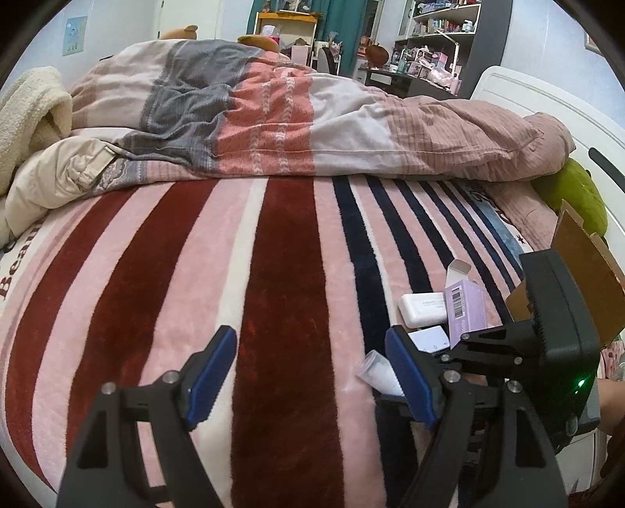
Camera distance of point (x=476, y=256)? Use centimetres. 32.3 centimetres.
Could you estimate how far point (x=244, y=414) is from the camera? Use centimetres. 13.8 centimetres.
i need the depth for point (x=265, y=315)
Use centimetres. 19.7 centimetres.
i need the depth for point (x=377, y=330)
Use centimetres. 20.7 centimetres.
In this photo, does point (x=147, y=96) lie less than 20 centimetres from the point the shot was taken from? No.
